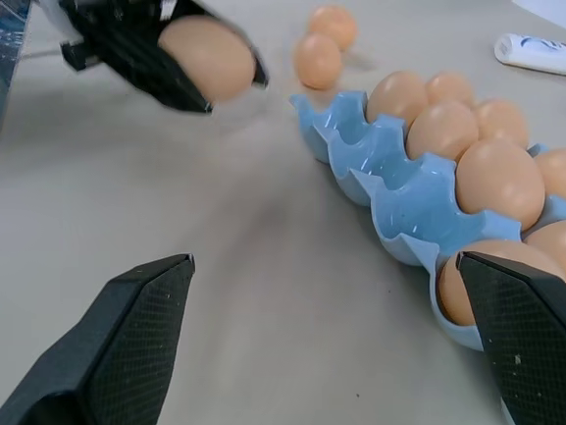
Edge to edge, the egg at pixel 497,176 spans 4.4 cm.
